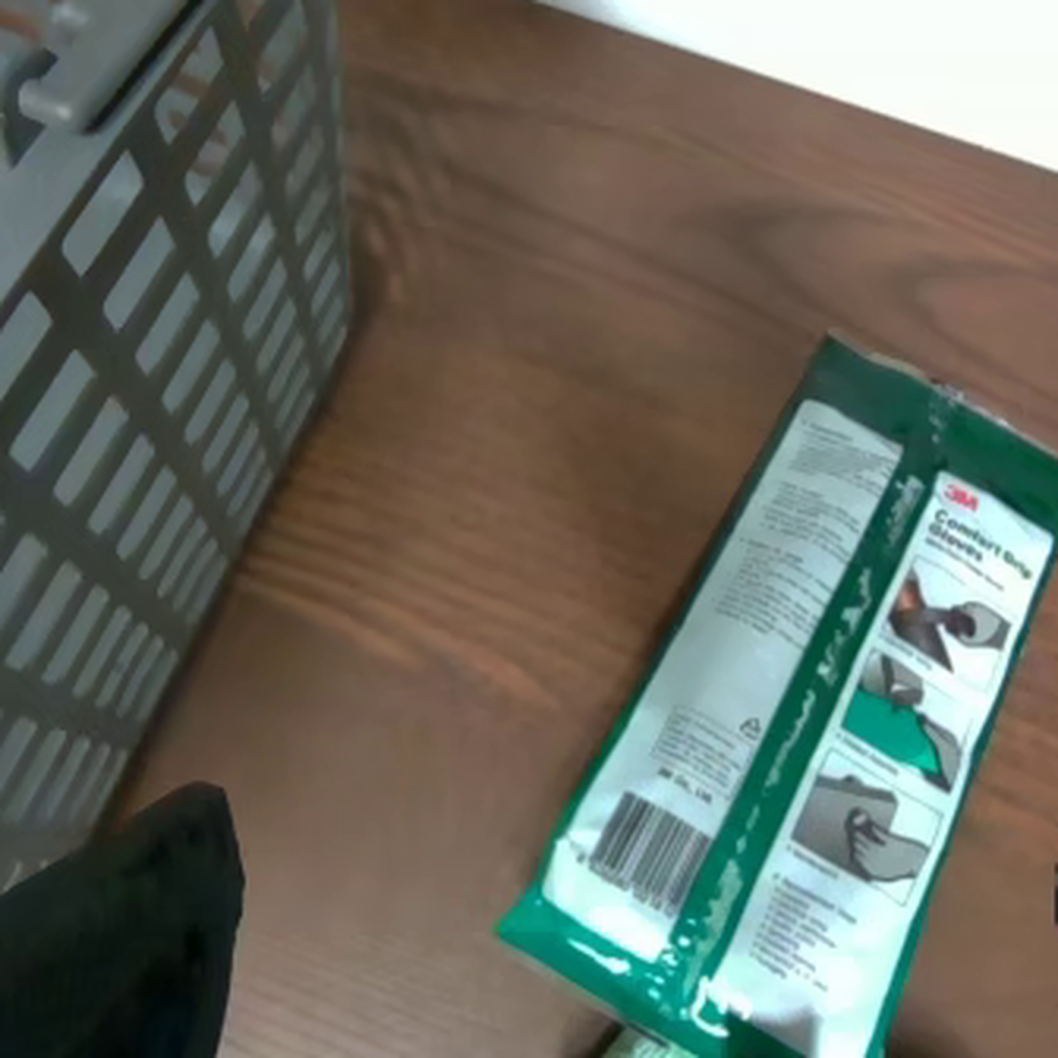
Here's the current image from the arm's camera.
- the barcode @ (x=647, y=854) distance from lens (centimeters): 36.6
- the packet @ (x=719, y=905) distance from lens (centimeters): 36.2
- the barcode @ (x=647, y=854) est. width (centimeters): 3.4
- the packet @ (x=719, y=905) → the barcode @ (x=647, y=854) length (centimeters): 3.1
